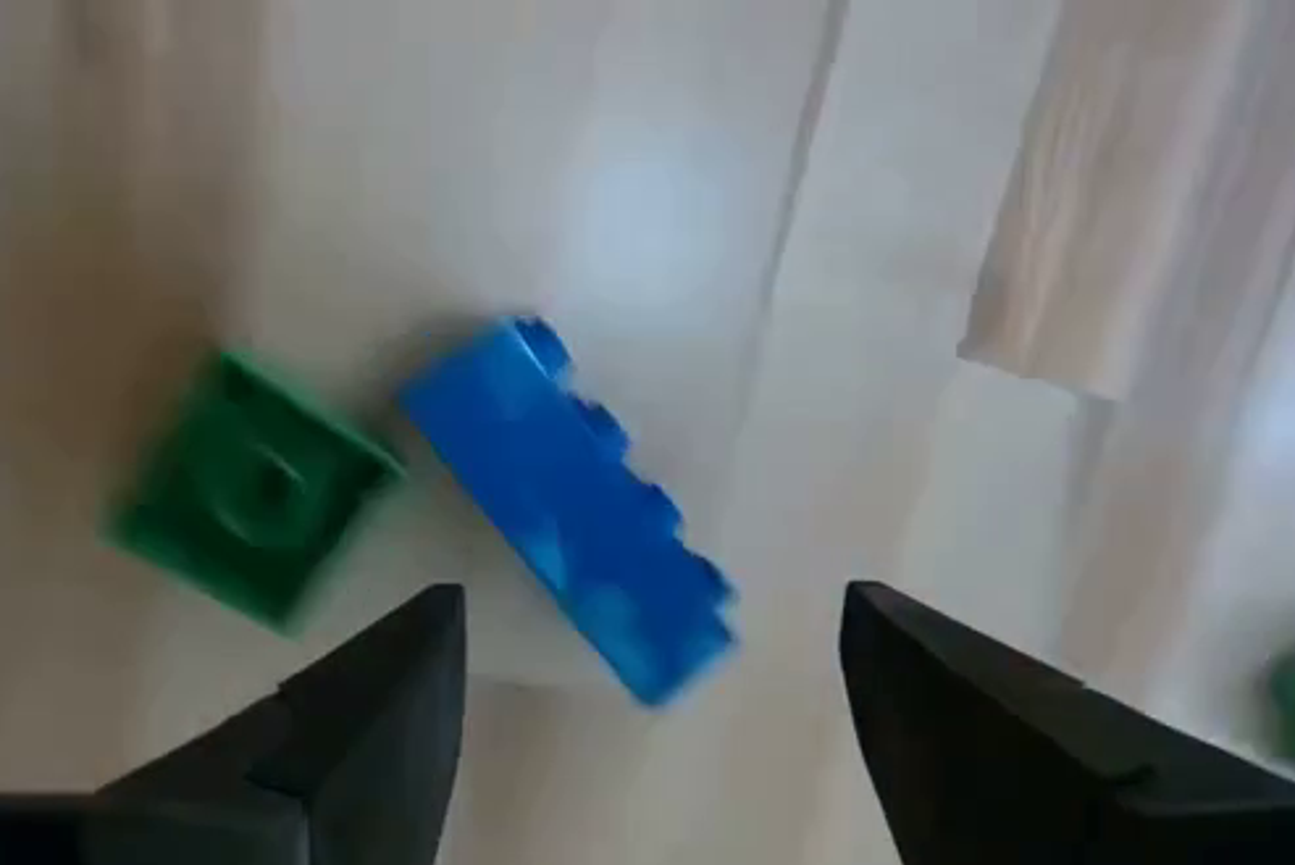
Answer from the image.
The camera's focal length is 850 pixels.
### If I stand where the camera is, which way do I move my hand to go from the blue block near column 571, row 556 to the green block near column 256, row 492, left or right?
a: left
b: right
a

### Starting at the middle of the photo, does the path to the green block near column 256, row 492 head away from or towards the right border?
a: away from
b: towards
a

